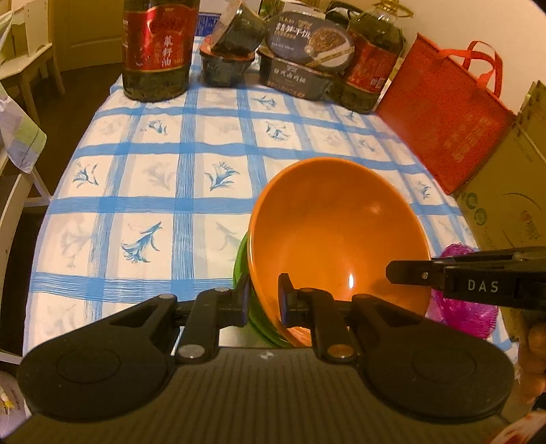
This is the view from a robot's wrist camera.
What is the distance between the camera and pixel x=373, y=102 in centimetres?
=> It's 62.1 centimetres away.
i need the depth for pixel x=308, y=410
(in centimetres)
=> Maybe 4.0 centimetres.
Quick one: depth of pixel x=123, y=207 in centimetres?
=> About 31.5 centimetres from the camera.
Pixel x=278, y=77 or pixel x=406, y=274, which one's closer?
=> Pixel x=406, y=274, I think.
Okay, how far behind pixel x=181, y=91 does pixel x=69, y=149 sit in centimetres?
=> 43.3 centimetres behind.
